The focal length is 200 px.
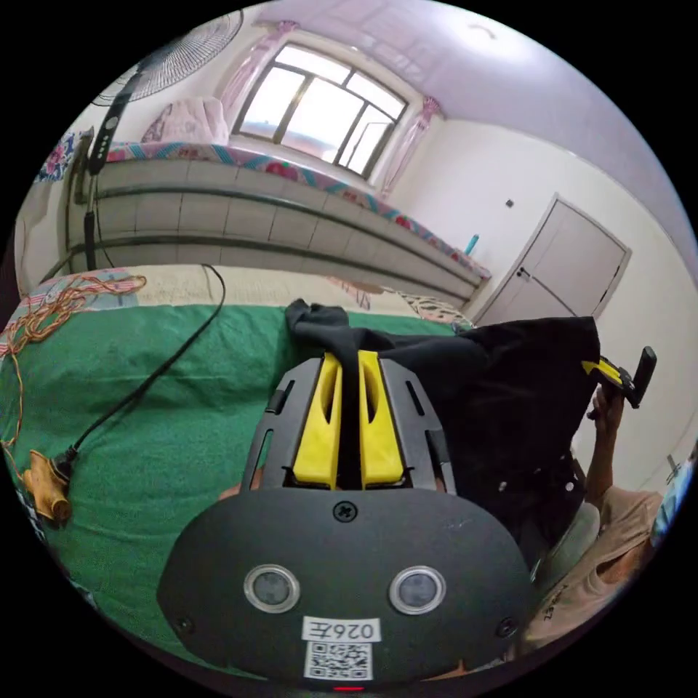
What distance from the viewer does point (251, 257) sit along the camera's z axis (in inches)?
36.58

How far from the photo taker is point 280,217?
33.46 inches

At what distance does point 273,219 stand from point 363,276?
0.733 meters

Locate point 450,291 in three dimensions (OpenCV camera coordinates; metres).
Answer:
(1.103, -0.724, 2.101)

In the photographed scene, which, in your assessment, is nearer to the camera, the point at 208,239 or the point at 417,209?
the point at 208,239

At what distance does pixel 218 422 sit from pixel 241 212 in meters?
0.981

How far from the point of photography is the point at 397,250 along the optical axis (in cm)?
134.0

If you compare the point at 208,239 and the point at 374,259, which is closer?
the point at 208,239

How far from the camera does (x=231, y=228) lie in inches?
30.34

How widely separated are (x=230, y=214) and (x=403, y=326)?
92.9cm

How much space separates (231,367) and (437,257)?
181.3 centimetres

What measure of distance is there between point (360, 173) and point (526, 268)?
283.6cm

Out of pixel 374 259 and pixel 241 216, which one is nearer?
pixel 241 216

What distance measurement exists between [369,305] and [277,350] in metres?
0.405

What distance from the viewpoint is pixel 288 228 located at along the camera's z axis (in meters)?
0.913

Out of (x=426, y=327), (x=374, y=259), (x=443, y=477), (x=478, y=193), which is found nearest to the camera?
(x=443, y=477)

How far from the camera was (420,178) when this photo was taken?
8.486 feet

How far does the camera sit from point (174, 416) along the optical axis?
0.195m

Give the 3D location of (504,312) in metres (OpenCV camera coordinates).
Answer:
(1.895, -0.545, 2.106)

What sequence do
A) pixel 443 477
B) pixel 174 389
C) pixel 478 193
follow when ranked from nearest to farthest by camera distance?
pixel 443 477 < pixel 174 389 < pixel 478 193

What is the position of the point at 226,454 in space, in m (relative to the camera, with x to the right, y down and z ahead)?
(-0.148, 0.114, 0.196)

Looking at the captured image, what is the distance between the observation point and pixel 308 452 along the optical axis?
0.223 feet

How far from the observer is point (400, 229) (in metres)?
1.210
